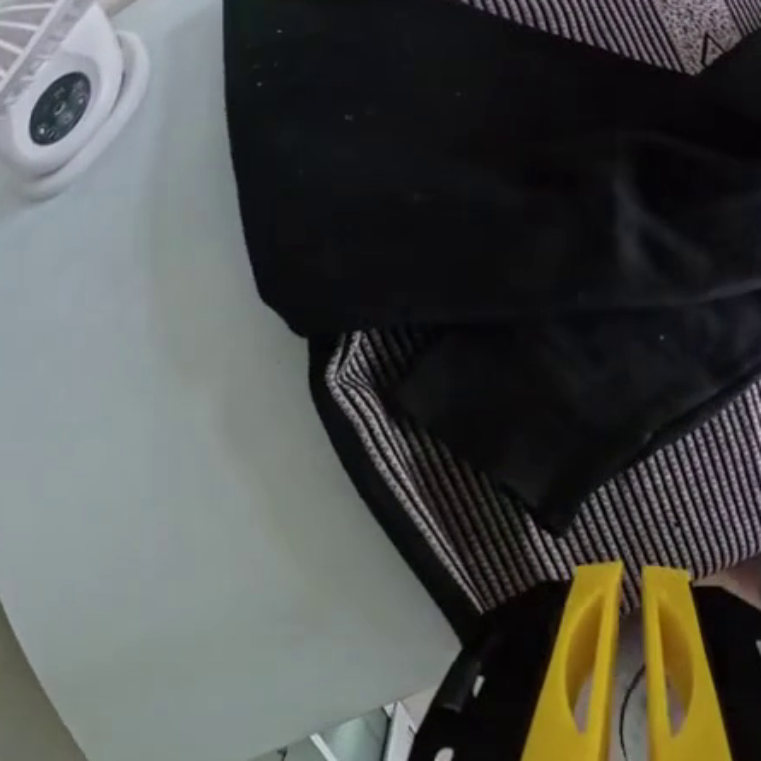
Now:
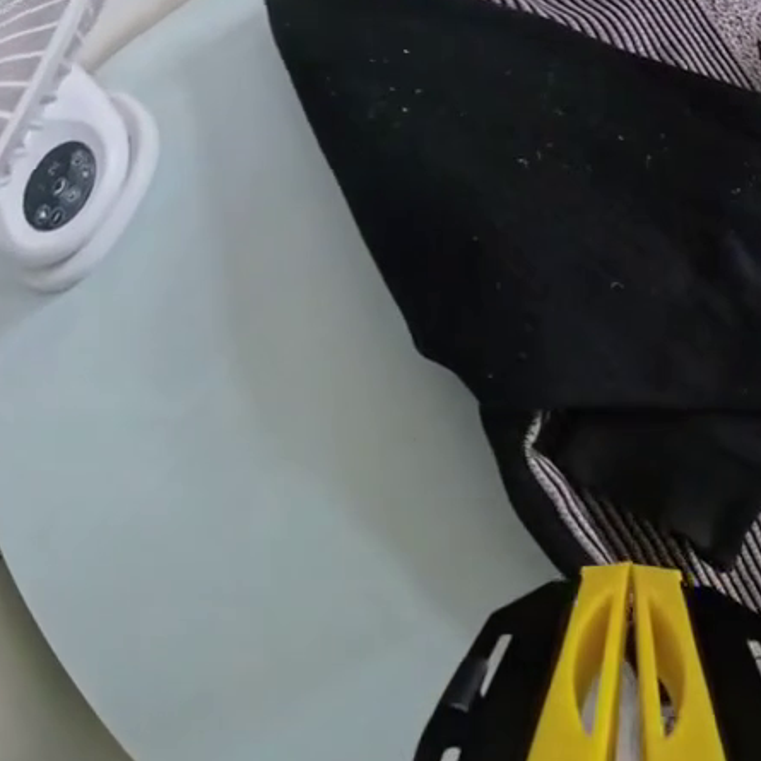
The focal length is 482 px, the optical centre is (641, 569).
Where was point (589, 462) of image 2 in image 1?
[422, 405]
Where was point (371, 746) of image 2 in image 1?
[208, 662]
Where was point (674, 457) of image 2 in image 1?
[515, 409]
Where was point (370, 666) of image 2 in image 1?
[213, 579]
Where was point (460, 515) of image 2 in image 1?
[309, 442]
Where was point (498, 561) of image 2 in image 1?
[337, 493]
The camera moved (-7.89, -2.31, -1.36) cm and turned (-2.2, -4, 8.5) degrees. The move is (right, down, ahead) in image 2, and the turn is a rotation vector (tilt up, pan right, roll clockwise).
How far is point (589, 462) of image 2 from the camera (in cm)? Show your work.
Match in image 1: (422, 405)
Lens distortion: too large to triangulate
Depth by eye ≈ 24.3 cm
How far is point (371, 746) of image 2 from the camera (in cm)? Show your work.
Match in image 1: (208, 662)
Lens distortion: too large to triangulate
Depth by eye ≈ 26.7 cm
